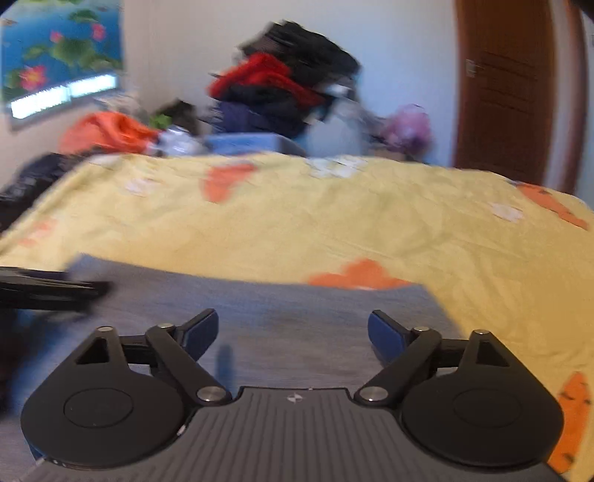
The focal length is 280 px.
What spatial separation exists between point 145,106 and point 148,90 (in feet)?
0.56

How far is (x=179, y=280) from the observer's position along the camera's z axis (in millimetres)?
236

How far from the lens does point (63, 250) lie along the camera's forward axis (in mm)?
295

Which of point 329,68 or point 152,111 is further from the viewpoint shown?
point 152,111

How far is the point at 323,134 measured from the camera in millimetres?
1485

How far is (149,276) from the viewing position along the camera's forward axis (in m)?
0.24

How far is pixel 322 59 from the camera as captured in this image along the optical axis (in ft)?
4.80

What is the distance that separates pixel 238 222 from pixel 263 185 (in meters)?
0.10

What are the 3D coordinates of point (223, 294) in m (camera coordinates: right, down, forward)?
(-0.057, 0.038, 0.221)

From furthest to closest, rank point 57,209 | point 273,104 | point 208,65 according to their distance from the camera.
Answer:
point 208,65, point 273,104, point 57,209

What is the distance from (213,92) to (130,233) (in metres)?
1.59

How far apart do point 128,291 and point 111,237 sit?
0.14 m

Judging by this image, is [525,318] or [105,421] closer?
[105,421]

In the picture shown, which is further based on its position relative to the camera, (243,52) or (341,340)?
(243,52)

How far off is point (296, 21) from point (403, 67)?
2.879 ft

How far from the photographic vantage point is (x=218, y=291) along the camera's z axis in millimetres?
223

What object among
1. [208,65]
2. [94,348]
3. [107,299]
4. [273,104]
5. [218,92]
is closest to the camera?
[94,348]

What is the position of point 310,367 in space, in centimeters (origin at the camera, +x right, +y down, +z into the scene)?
(1.0, 7.4, 15.9)

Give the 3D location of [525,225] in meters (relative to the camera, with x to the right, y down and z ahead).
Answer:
(0.313, -0.030, 0.275)

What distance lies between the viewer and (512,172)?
1.59 m

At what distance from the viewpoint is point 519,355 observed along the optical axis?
0.14m

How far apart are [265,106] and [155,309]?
1.38m

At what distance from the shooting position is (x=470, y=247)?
0.819 ft
